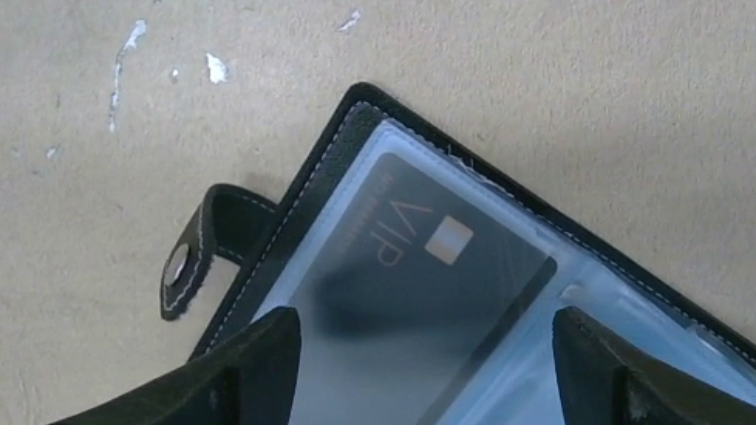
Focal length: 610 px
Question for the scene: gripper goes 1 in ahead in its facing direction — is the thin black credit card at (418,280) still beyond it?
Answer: No.
